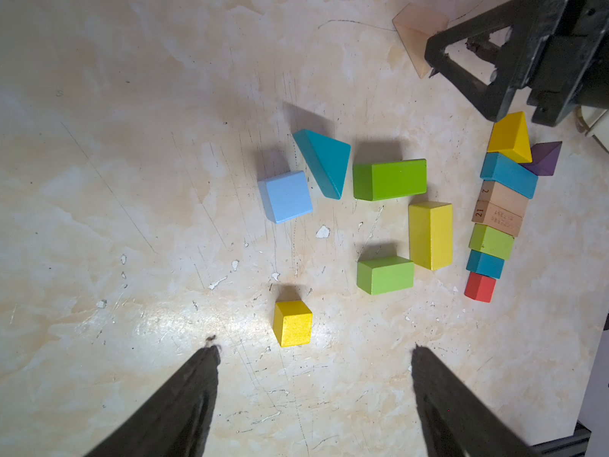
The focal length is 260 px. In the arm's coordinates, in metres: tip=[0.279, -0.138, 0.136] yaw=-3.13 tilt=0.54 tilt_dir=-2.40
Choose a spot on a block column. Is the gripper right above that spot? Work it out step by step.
Block column: at (499, 213)
Where the gripper would land: (247, 267)
Gap right in the image ≈ 0.297 m
Gap up in the image ≈ 0.029 m
Image right, in the arm's axes = (cos(yaw), sin(yaw)) = (cos(-3.13), sin(-3.13)) = (-1.000, -0.012)
Image up, in the arm's axes = (-sin(yaw), cos(yaw)) = (0.012, -1.000)
Move = gap right × image right + gap up × image up = 0.297 × (-1.000, -0.012) + 0.029 × (0.012, -1.000) = (-0.297, -0.033) m
Goal = tip + move = (0.279, -0.138) + (-0.297, -0.033) = (-0.018, -0.171) m
Distance to move = √((-0.297)² + (-0.033)²) = 0.299 m
Lined up (within 0.02 m)? 0.299 ≥ 0.02, so no
